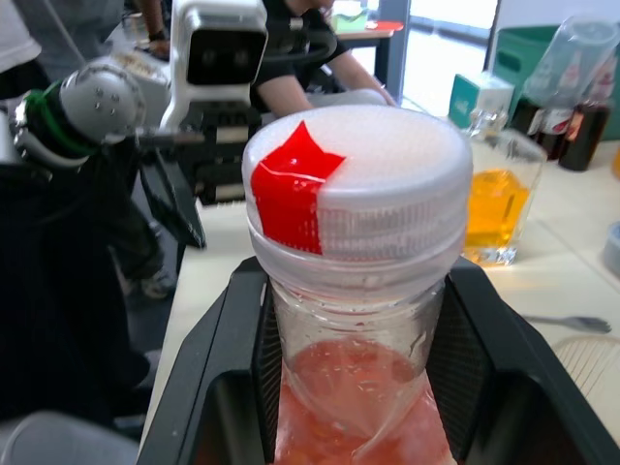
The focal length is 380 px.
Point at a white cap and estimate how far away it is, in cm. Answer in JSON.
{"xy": [386, 217], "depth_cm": 5.4}
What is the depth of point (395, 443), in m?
0.09
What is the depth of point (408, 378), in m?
0.08
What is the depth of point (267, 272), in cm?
6.8
